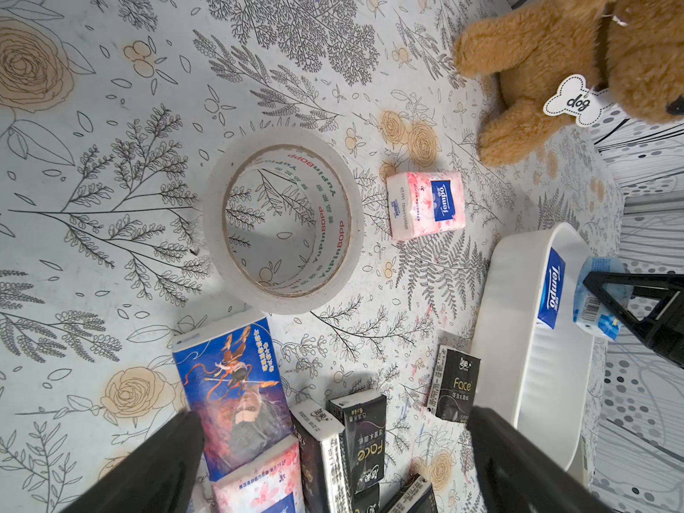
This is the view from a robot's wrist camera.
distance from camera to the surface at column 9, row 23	0.126 m
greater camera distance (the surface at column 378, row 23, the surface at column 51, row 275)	the surface at column 378, row 23
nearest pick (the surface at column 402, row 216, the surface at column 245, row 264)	the surface at column 245, row 264
